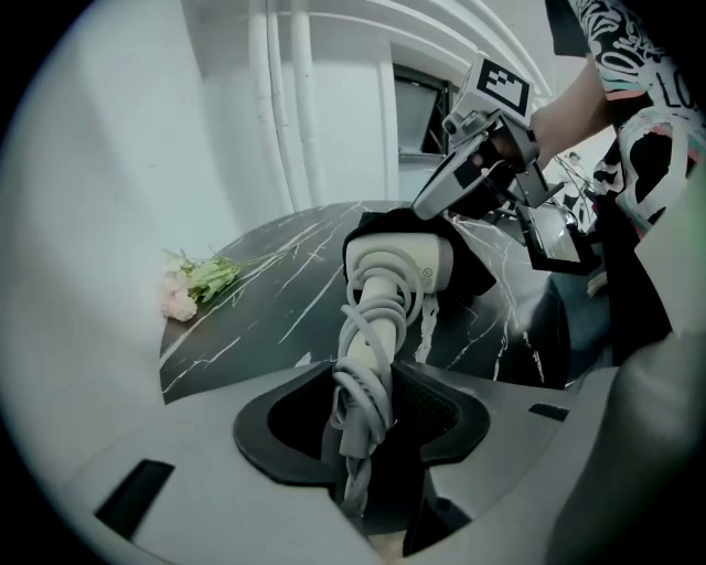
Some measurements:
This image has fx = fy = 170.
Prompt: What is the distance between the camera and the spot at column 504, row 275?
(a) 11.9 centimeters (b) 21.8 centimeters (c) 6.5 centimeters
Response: (b) 21.8 centimeters

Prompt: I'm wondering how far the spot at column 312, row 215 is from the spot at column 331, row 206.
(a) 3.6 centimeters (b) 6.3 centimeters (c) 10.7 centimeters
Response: (c) 10.7 centimeters

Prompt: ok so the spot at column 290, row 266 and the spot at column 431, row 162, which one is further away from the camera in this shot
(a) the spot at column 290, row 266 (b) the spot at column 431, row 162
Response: (b) the spot at column 431, row 162

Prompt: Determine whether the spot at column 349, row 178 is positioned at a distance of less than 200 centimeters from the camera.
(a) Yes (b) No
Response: (a) Yes

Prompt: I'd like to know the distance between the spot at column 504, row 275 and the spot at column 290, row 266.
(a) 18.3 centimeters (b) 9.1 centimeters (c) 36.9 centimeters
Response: (c) 36.9 centimeters

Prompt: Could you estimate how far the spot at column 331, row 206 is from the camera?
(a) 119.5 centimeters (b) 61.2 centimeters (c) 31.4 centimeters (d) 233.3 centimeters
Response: (b) 61.2 centimeters

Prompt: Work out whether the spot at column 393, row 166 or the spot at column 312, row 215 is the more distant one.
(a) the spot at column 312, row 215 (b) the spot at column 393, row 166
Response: (b) the spot at column 393, row 166

